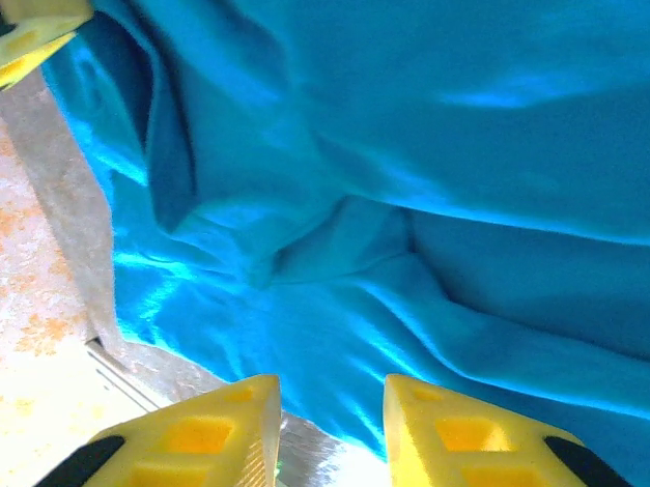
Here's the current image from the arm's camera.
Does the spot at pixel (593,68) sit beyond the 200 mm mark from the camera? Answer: no
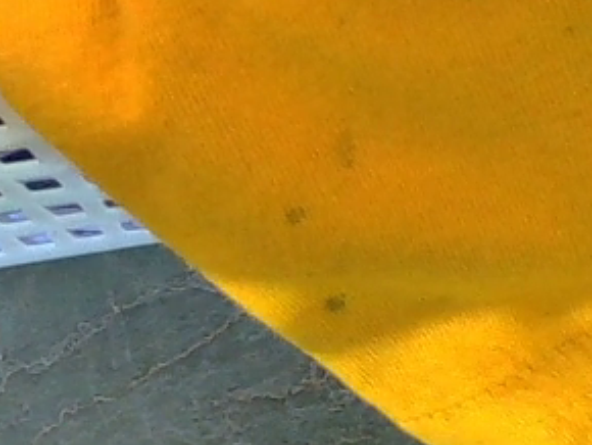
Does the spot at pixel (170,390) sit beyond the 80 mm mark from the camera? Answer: yes
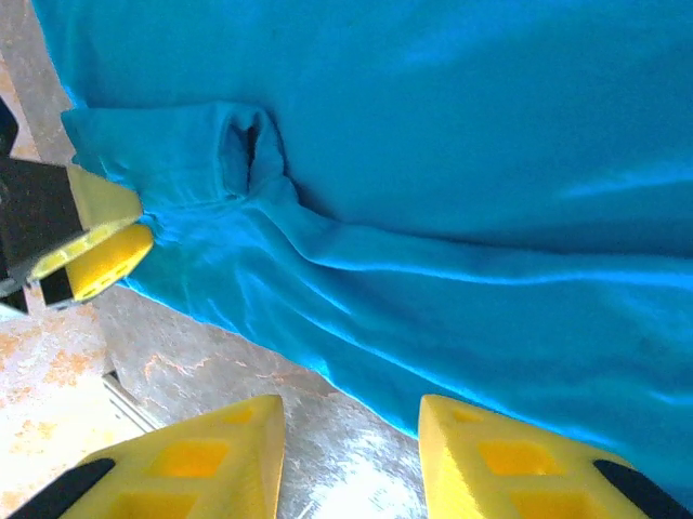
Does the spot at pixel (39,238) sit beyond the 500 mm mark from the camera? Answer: no
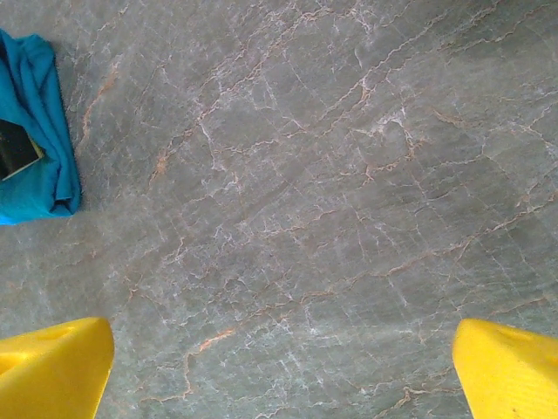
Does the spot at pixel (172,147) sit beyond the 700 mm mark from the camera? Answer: no
